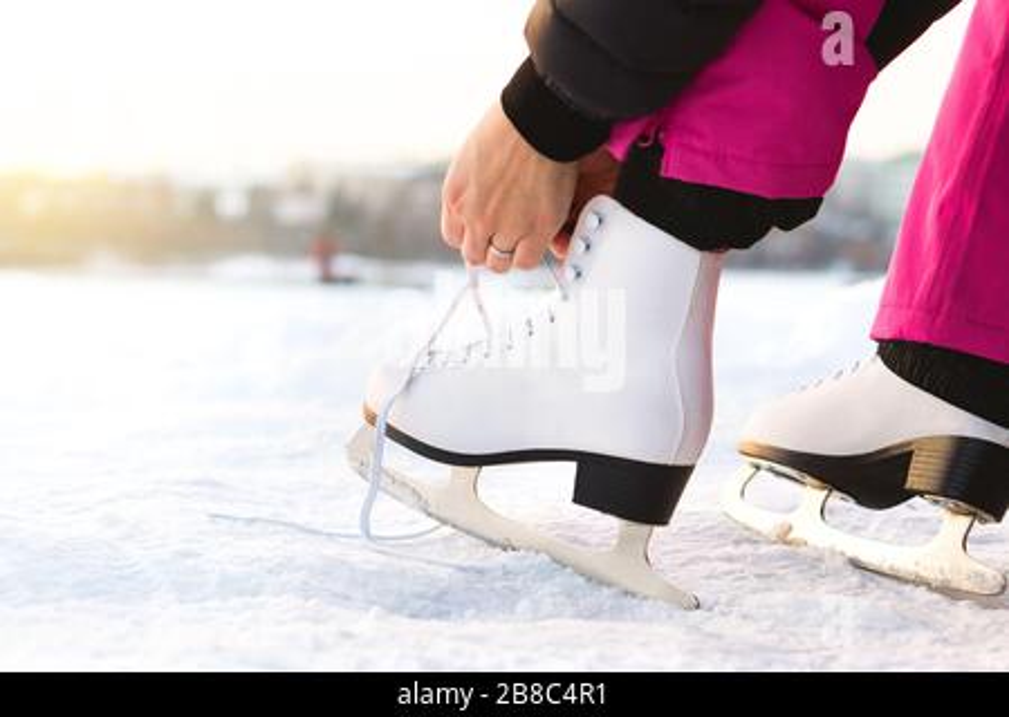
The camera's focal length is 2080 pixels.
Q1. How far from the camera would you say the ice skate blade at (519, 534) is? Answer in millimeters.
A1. That's 1535 mm.

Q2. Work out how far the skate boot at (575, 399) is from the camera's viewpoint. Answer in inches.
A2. 57.9 in, roughly.

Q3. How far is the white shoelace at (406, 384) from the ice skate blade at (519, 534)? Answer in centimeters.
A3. About 14.1 cm, straight-line.

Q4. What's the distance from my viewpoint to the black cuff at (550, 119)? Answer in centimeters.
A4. The depth is 141.0 cm.

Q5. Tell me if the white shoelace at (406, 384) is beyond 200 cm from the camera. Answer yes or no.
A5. no

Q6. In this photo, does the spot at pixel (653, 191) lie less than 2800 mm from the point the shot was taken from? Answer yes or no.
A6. yes

